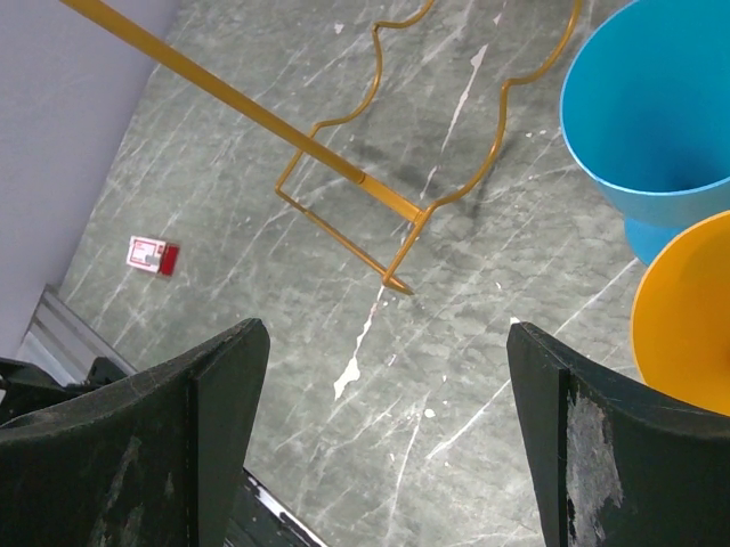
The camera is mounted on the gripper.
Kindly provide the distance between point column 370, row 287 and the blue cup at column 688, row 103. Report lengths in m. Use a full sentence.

As the crow flies, point column 370, row 287 to the blue cup at column 688, row 103 is 0.269 m.

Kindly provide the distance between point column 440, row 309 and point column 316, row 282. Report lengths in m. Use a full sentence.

As the crow flies, point column 440, row 309 to point column 316, row 282 is 0.130 m.

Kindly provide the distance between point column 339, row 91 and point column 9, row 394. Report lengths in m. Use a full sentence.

As the crow flies, point column 339, row 91 to point column 9, row 394 is 0.394 m.

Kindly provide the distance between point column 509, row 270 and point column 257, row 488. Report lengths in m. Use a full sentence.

As the crow flies, point column 509, row 270 to point column 257, row 488 is 0.294 m.

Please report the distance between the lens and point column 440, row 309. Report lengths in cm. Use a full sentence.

Along the camera's viewing axis, point column 440, row 309 is 38.2 cm out.

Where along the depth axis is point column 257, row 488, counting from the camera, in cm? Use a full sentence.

In camera coordinates, point column 257, row 488 has a depth of 44.8 cm.

